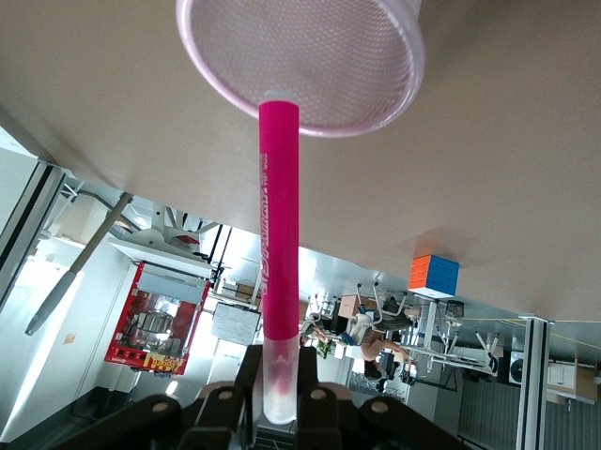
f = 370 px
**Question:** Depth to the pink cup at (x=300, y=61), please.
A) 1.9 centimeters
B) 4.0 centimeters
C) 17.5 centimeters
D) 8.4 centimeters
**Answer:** C)

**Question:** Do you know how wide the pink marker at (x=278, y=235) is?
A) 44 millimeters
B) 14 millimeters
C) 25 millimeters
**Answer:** B)

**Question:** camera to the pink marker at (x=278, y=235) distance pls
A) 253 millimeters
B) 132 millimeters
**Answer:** B)

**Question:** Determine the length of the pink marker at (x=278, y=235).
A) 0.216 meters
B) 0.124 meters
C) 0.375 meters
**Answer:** B)

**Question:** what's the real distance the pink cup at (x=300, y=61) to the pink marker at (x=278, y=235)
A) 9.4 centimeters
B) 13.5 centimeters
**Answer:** A)

